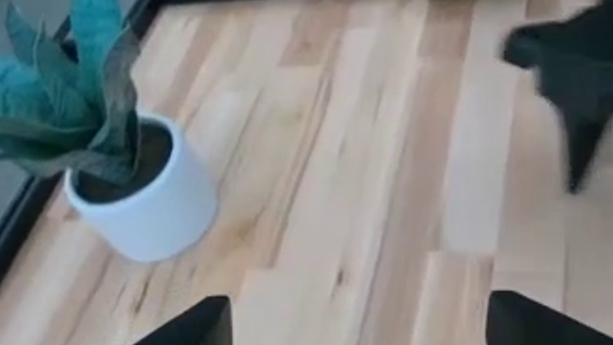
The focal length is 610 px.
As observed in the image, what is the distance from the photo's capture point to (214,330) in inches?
3.50

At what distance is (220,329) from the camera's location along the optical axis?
0.304 ft

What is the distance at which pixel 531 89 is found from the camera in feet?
1.596

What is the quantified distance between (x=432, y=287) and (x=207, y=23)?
40.7 centimetres

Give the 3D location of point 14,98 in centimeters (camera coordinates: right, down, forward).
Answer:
(-19.1, -4.8, 39.6)

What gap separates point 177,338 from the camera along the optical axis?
0.275 feet

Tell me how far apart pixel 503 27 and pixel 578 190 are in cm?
18.8

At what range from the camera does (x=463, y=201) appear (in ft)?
1.441

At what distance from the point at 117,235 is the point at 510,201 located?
11.45 inches

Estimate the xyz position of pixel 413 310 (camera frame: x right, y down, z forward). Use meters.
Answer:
(0.071, 0.091, 0.397)

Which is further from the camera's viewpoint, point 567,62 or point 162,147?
point 162,147

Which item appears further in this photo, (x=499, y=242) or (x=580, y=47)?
(x=499, y=242)

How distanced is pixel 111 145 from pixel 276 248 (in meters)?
0.141

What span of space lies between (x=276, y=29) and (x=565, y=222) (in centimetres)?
35.1

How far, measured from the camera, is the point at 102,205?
1.425 feet

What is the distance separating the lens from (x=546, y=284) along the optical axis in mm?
384

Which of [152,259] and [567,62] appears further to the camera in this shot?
[152,259]

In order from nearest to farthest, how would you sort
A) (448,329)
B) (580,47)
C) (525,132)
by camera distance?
1. (580,47)
2. (448,329)
3. (525,132)

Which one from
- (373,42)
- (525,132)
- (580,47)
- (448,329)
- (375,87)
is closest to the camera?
(580,47)

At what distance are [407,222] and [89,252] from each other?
268 millimetres

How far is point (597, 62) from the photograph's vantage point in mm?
301

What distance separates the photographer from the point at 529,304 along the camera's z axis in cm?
9.8

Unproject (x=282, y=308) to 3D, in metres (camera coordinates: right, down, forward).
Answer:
(-0.017, 0.097, 0.425)
